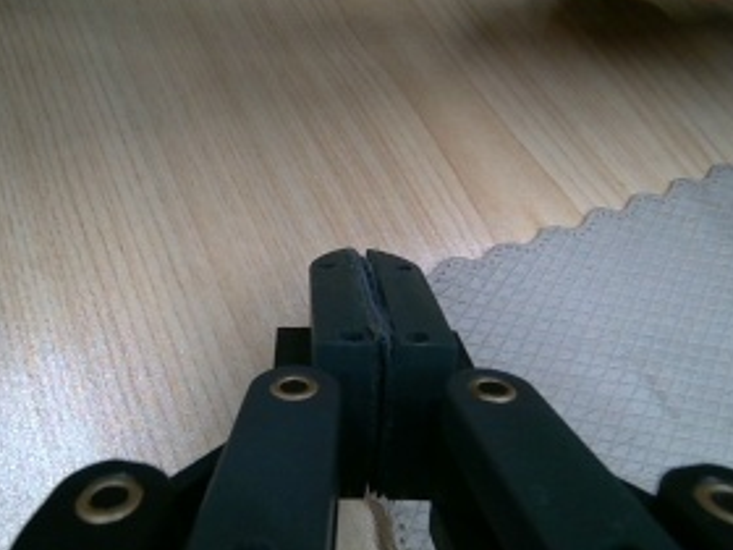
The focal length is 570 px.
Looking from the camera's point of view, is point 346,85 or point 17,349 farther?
point 346,85

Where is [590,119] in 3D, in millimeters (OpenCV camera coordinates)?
(58, -41, 156)

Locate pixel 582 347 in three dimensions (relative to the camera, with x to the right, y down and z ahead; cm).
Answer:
(4.5, 1.5, 12.3)

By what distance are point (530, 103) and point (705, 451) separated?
0.091 meters

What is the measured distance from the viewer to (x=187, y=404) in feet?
0.332

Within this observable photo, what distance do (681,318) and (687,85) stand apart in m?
0.077

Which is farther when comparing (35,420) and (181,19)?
(181,19)

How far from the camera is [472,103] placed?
5.93 inches

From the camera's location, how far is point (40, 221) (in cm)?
11.2

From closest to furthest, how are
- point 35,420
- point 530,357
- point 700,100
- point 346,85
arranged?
1. point 35,420
2. point 530,357
3. point 346,85
4. point 700,100

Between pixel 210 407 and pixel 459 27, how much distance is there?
0.411 ft

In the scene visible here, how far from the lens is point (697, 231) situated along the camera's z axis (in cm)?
14.4

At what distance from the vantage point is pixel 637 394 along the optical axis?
0.120m

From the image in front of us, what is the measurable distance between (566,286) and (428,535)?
6.6 cm

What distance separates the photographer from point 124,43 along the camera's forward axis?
139 millimetres

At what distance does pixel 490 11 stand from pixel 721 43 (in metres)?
0.072

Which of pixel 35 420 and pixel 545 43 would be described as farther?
pixel 545 43

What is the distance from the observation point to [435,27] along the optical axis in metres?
0.162

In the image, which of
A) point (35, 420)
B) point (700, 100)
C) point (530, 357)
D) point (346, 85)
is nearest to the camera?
point (35, 420)

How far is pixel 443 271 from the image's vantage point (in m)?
0.125

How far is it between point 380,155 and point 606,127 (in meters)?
0.063

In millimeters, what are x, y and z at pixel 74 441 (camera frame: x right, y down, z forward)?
(-51, 29, 94)

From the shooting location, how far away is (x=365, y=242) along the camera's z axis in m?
0.125
